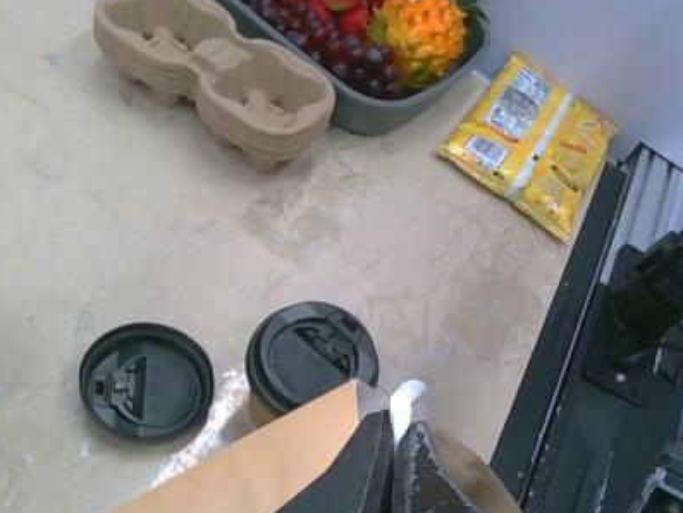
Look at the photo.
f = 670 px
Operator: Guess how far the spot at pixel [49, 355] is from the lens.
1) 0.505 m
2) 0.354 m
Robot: 1) 0.505 m
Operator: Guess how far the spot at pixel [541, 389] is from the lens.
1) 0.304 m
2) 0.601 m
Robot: 2) 0.601 m
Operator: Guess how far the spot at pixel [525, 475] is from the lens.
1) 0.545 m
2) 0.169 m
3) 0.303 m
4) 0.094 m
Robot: 1) 0.545 m
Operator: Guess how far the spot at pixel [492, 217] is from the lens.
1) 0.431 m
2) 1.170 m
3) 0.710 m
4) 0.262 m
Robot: 3) 0.710 m
